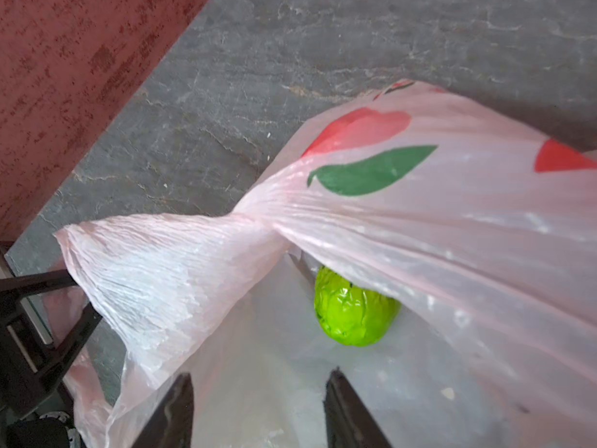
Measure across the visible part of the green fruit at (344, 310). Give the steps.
Real size ≈ 6.2 cm
Edge pixels: (314, 296), (387, 330)
Size in the image = √((387 − 314)² + (330 − 296)²) = 81 px
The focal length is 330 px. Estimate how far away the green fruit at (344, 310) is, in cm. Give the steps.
Distance from the camera = focal length × real size / size in the image = 330 × 6.2 / 81 = 25.3 cm
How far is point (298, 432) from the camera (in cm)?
28.1
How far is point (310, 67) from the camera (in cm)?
41.0
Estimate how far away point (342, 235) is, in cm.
9.8
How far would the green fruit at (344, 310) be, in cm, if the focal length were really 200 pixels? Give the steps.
Distance from the camera = focal length × real size / size in the image = 200 × 6.2 / 81 = 15.3 cm
